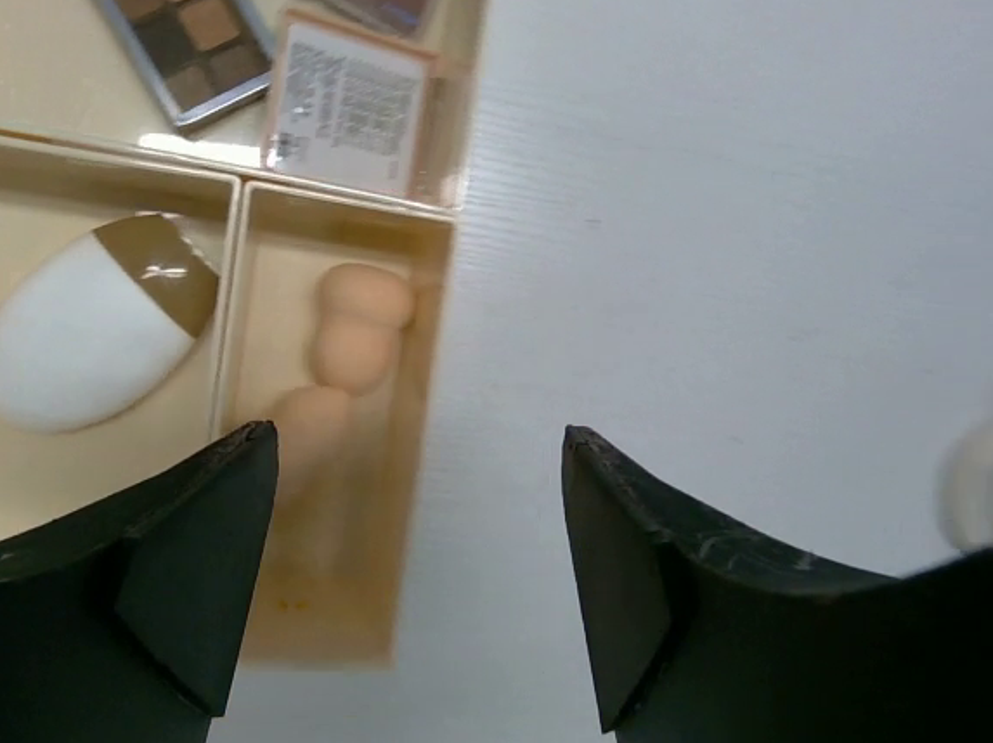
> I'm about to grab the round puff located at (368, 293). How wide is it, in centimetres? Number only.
2.1
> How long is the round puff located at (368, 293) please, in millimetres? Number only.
38
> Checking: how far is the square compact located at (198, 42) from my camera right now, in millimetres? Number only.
267
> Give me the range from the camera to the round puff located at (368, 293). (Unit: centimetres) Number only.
27.0
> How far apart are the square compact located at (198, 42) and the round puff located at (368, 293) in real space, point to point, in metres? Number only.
0.120
